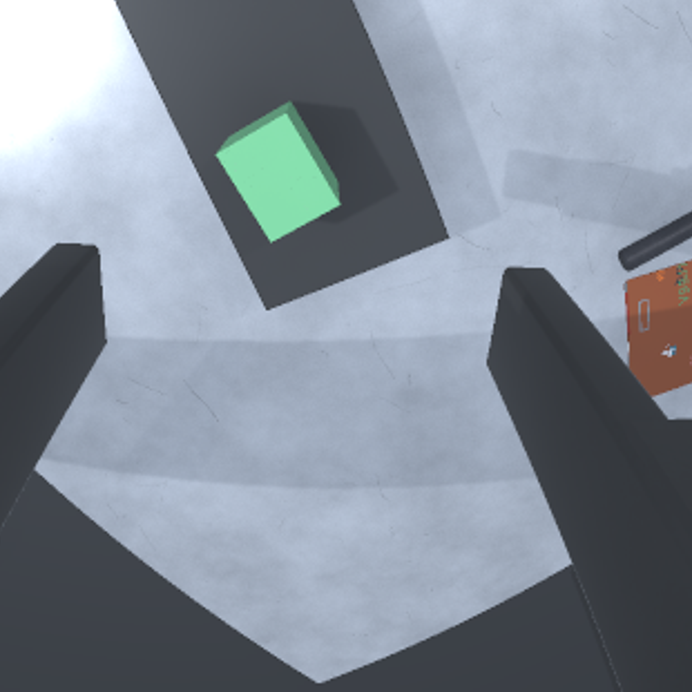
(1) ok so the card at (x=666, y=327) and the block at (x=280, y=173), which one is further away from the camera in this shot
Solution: the card
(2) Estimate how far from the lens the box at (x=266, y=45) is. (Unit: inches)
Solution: about 8.8in
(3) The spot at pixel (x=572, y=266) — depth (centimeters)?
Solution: about 33.1cm
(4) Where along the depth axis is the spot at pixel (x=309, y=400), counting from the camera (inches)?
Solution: about 14.3in
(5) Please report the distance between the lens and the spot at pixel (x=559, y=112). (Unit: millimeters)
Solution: about 291mm
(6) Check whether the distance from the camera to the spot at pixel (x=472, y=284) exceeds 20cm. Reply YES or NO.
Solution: YES
